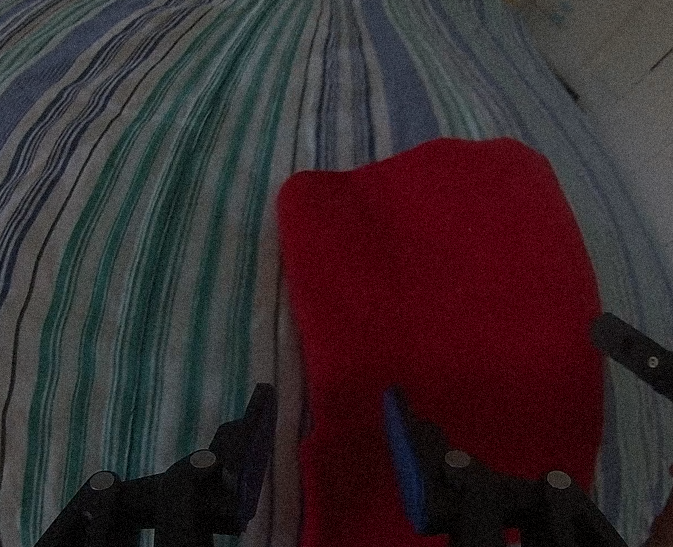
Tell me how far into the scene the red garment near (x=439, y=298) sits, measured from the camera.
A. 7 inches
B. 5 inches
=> A
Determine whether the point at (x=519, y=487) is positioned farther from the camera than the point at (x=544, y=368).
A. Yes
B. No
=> B
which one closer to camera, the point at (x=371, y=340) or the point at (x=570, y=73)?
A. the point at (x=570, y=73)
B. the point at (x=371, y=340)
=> B
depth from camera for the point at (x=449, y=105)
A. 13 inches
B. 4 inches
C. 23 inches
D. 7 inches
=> A
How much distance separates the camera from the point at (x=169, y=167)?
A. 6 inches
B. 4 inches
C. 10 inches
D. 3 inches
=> A
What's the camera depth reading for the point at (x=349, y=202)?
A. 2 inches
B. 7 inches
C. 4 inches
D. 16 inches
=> B
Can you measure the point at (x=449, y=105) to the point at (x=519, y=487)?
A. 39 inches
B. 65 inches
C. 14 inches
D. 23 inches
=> C
